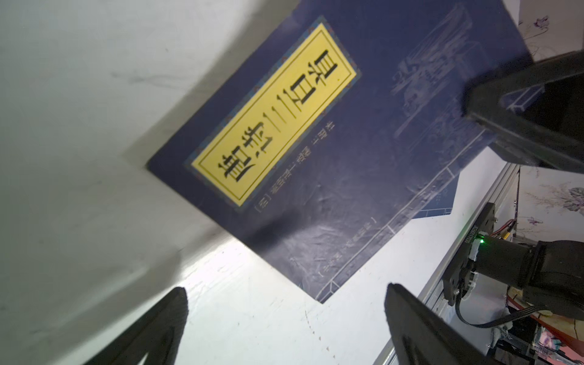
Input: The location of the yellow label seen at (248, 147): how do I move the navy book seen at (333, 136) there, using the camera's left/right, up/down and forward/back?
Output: left: 4.4 cm, down: 0.8 cm, back: 1.2 cm
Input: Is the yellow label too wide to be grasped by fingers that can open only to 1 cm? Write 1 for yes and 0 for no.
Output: 1
